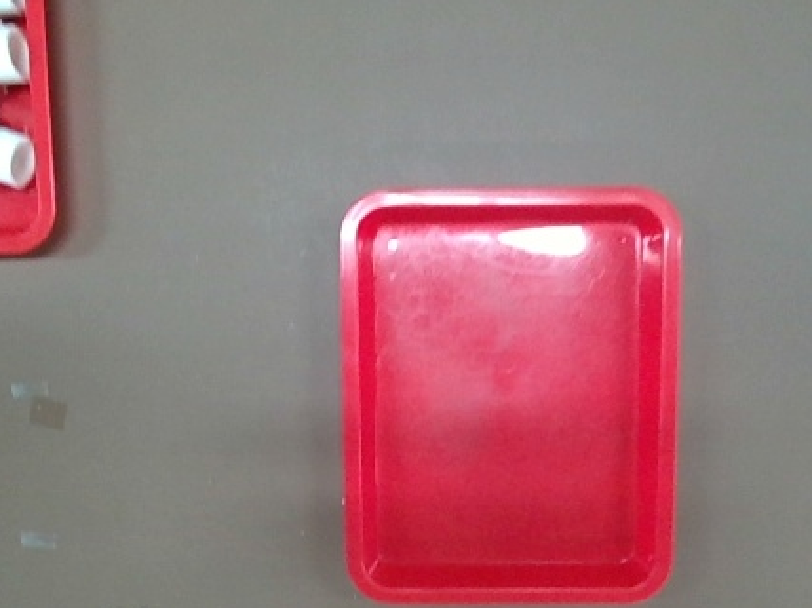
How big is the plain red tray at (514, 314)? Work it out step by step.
Real size ≈ 33.0 cm
Opposite edges: (510, 191), (514, 602)
Size in pixels = √((514 − 510)² + (602 − 191)²) = 411 px
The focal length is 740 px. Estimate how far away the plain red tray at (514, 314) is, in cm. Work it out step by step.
Distance = focal length × real size / size in pixels = 740 × 33.0 / 411 = 59.4 cm
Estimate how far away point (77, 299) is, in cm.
61.3
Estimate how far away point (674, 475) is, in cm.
58.9
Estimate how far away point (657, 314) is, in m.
0.587
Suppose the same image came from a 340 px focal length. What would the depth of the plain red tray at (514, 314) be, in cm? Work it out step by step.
Distance = focal length × real size / size in pixels = 340 × 33.0 / 411 = 27.3 cm
